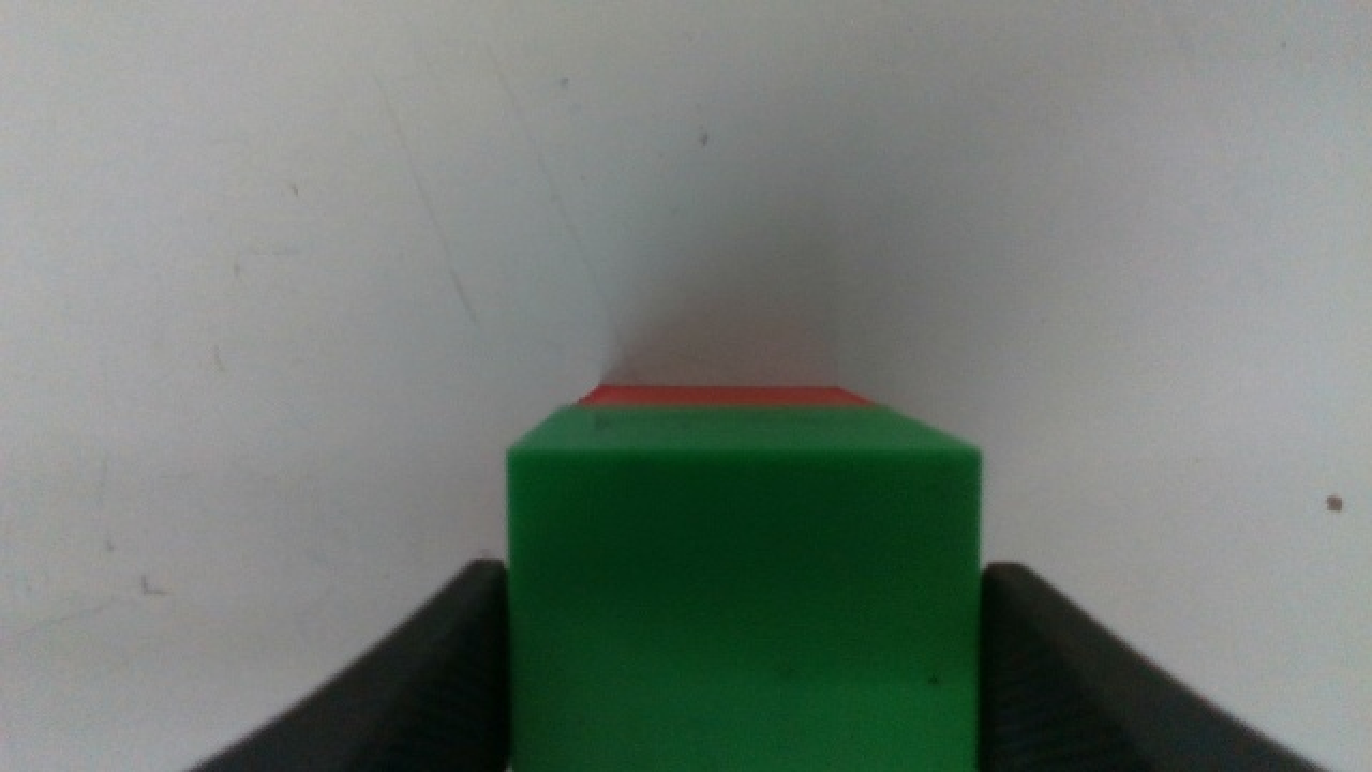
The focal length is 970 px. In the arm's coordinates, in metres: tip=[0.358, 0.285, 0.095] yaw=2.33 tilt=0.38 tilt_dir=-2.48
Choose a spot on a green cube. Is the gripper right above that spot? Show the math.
Green cube: at (747, 580)
Spot straight below the gripper: (731, 652)
Error right in the picture ≈ 0.000 m
Error up in the picture ≈ 0.012 m
Picture right, in the arm's axes = (cos(yaw), sin(yaw)) = (cos(2.33), sin(2.33)) = (-0.688, 0.725)
Picture up, in the arm's axes = (-sin(yaw), cos(yaw)) = (-0.725, -0.688)
Move = error right · picture right + error up · picture up = 0.000 · (-0.688, 0.725) + 0.012 · (-0.725, -0.688) = (-0.009, -0.008) m
Goal = tip + move = (0.358, 0.285) + (-0.009, -0.008) = (0.349, 0.277) m
Distance to move = √((-0.009)² + (-0.008)²) = 0.012 m
Lined up (within 0.02 m)? 0.012 < 0.02, so yes
